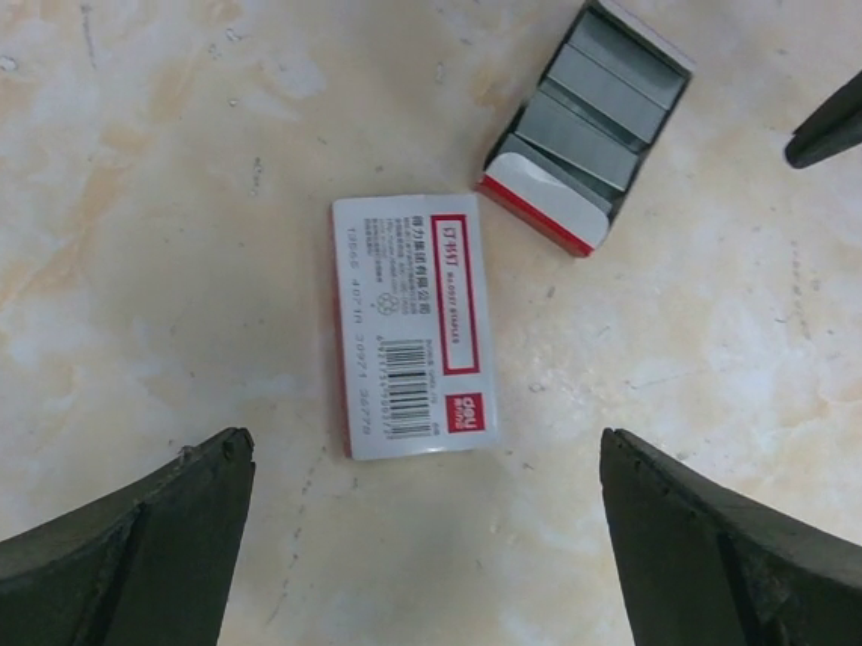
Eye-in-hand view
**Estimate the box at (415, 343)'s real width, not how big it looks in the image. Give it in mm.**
Approximately 40 millimetres.

